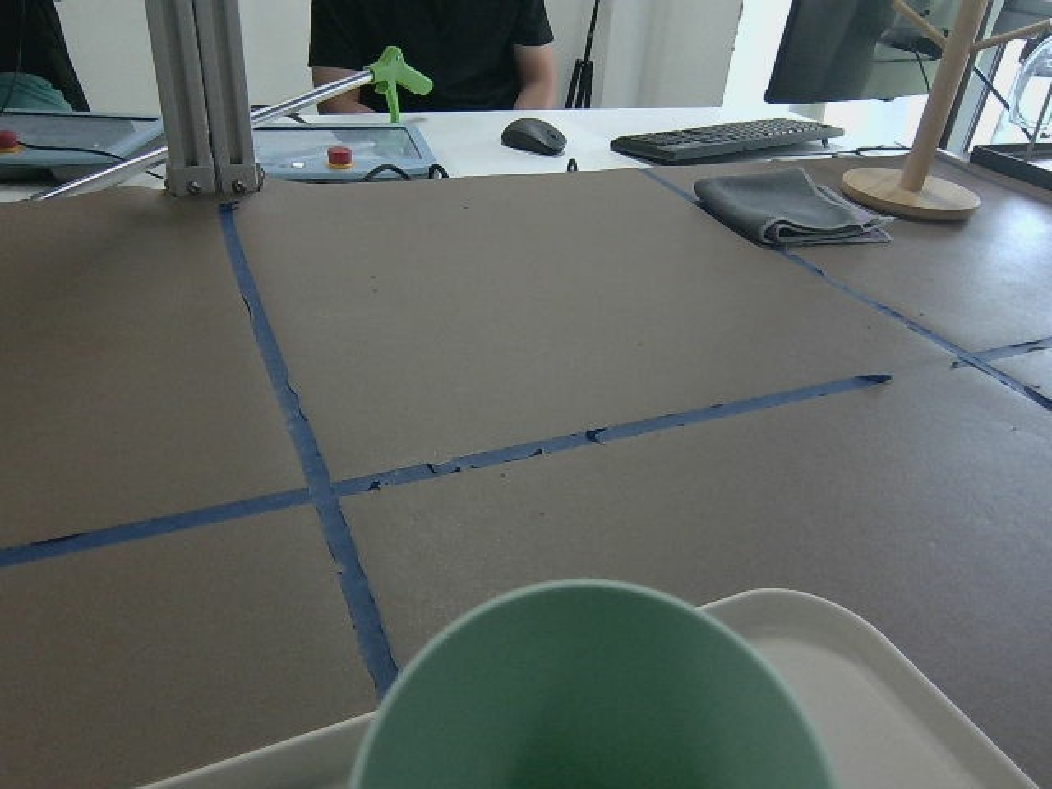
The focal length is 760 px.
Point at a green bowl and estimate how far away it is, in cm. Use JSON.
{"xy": [567, 714], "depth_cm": 19.2}
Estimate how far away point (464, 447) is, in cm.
35.3
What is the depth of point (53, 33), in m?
1.335
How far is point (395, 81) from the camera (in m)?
1.212
